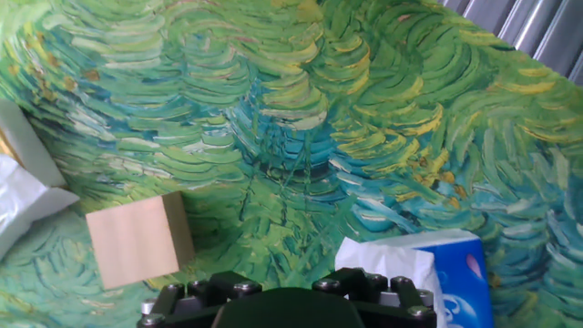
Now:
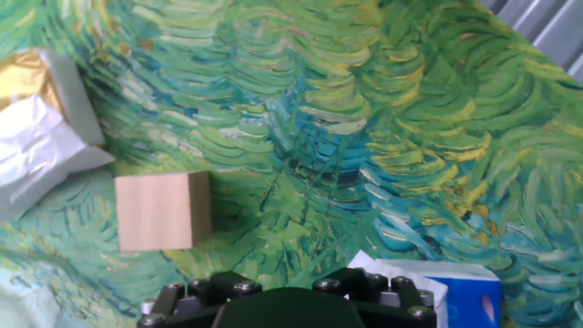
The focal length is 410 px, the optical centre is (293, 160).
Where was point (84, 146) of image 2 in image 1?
[45, 188]
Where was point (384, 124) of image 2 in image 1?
[344, 112]
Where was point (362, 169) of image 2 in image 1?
[331, 160]
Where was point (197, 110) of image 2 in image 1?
[156, 132]
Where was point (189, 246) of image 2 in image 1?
[176, 269]
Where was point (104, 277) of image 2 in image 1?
[90, 322]
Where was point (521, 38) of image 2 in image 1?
[452, 12]
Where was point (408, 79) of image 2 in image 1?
[357, 67]
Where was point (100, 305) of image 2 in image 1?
out of view
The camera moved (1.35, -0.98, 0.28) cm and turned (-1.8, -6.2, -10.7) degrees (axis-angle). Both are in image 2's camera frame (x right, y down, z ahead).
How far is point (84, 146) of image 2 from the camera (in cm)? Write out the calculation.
Same point in image 1: (45, 188)
Lens distortion: small
Without the rotation = (45, 188) rotated by (1.8, 6.2, 10.7) degrees = (102, 134)
Disparity in x = 102 - 84 = 18 px
Pixels from centre = 102 - 293 = -191 px
Depth = (focal length × move right - pixels from centre × move ahead) / disparity = (410 × 1.35 - (-191) × 0.28) / 18 = (553.5 - (-53.48)) / 18 = 606.98 / 18 = 33.7 cm
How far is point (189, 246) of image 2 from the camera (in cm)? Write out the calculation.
Same point in image 1: (176, 269)
Lens distortion: small
Without the rotation = (176, 269) rotated by (1.8, 6.2, 10.7) degrees = (207, 234)
Disparity in x = 207 - 189 = 18 px
Pixels from centre = 207 - 293 = -86 px
Depth = (focal length × move right - pixels from centre × move ahead) / disparity = (410 × 1.35 - (-86) × 0.28) / 18 = (553.5 - (-24.08)) / 18 = 577.58 / 18 = 32.1 cm
